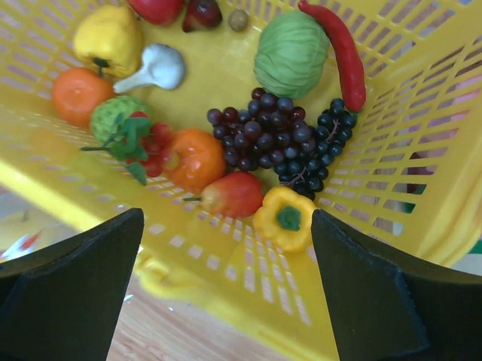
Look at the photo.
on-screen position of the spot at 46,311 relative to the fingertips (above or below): below
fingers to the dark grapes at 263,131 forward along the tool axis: 18.8 cm
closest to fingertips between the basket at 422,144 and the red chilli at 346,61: the basket
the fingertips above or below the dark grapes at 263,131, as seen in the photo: below
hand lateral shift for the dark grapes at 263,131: 3.6 cm to the right
